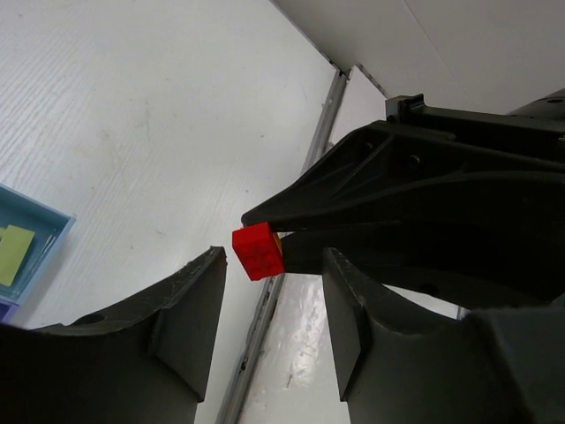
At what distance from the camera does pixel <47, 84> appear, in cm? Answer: Roughly 34.2 cm from the viewpoint.
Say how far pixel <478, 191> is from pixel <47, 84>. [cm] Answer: approx 39.9 cm
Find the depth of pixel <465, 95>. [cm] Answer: I'd estimate 66.2 cm.
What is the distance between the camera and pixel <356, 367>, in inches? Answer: Roughly 3.1 in.
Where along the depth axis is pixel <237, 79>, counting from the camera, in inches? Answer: 19.3 in from the camera.
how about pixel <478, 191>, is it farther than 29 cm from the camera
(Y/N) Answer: N
